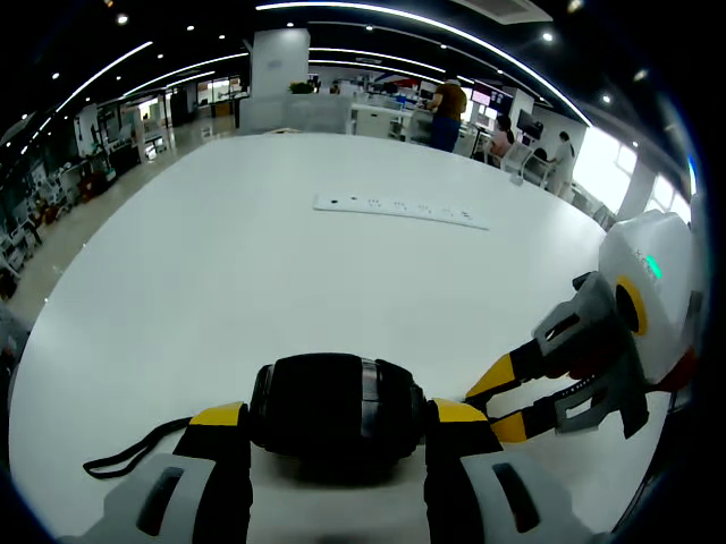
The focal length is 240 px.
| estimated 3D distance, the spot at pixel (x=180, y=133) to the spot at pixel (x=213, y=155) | 520.1 cm. |
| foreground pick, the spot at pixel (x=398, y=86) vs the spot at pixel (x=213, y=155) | The spot at pixel (x=213, y=155). |
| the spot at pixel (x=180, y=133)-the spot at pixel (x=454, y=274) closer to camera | The spot at pixel (x=454, y=274). |
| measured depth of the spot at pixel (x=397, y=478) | 11.9 cm. |
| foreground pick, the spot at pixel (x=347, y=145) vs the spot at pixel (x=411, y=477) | The spot at pixel (x=411, y=477). |
